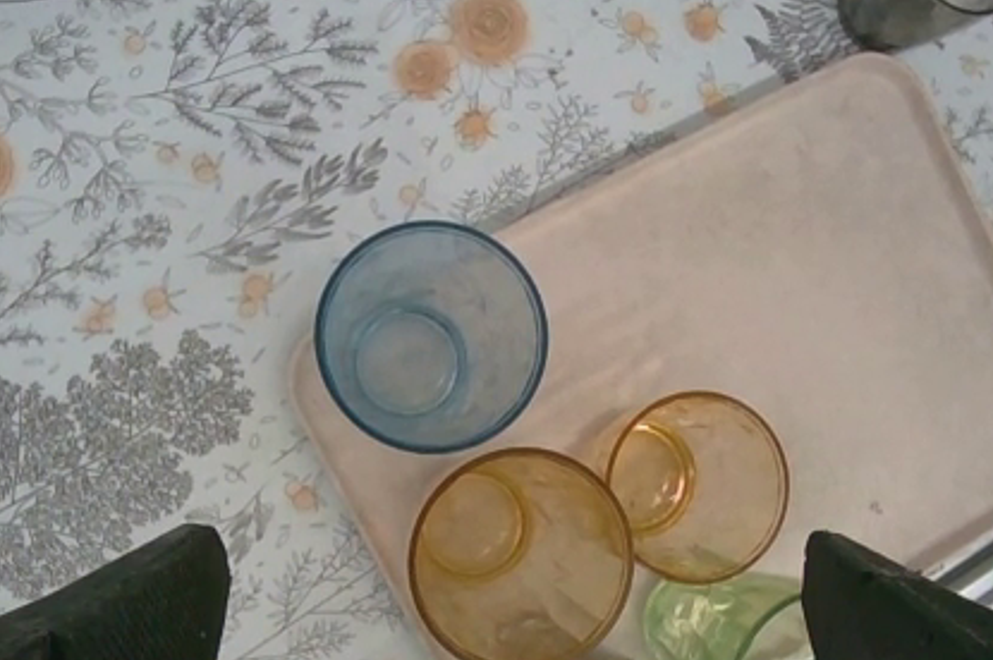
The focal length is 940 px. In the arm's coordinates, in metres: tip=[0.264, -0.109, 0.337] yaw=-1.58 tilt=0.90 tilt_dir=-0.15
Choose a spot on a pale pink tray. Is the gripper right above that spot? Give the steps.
Pale pink tray: pixel (795, 261)
Going straight down, the gripper lands at: (425, 494)
Error right in the image ≈ 0.210 m
Error up in the image ≈ 0.118 m
Image right, in the arm's axes = (cos(yaw), sin(yaw)) = (cos(-1.58), sin(-1.58)) = (-0.009, -1.000)
Image up, in the arm's axes = (-sin(yaw), cos(yaw)) = (1.000, -0.009)
Move = error right × image right + error up × image up = 0.210 × (-0.009, -1.000) + 0.118 × (1.000, -0.009) = (0.116, -0.211) m
Target = tip + move = (0.264, -0.109) + (0.116, -0.211) = (0.380, -0.320) m
Distance to move = √(0.116² + (-0.211)²) = 0.241 m
Lined up (within 0.02 m)? 0.241 ≥ 0.02, so no
